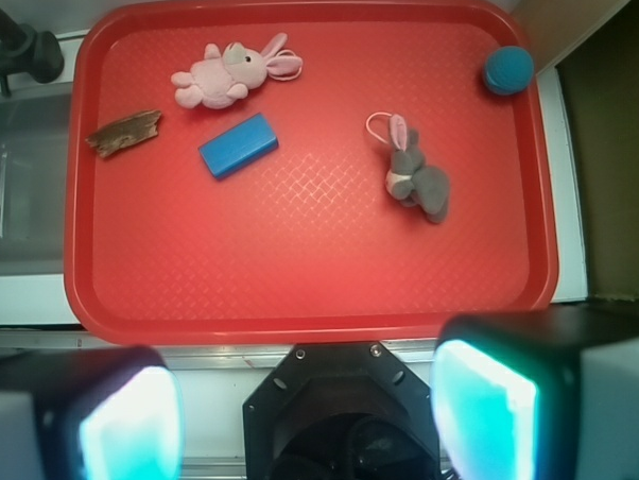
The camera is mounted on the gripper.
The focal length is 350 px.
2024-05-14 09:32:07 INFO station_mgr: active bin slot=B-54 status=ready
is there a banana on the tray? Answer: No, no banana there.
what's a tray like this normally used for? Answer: Carrying food or small items.
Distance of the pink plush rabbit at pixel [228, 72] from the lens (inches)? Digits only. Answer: 12.0
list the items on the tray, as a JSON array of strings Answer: ["pink plush rabbit", "grey plush rabbit", "blue rectangular block", "blue ball", "brown piece of wood or bark"]
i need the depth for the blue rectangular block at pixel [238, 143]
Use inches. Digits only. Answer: 12.1
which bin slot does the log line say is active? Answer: The active bin slot is B-54.
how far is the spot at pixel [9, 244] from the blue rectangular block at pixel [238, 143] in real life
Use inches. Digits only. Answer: 9.7
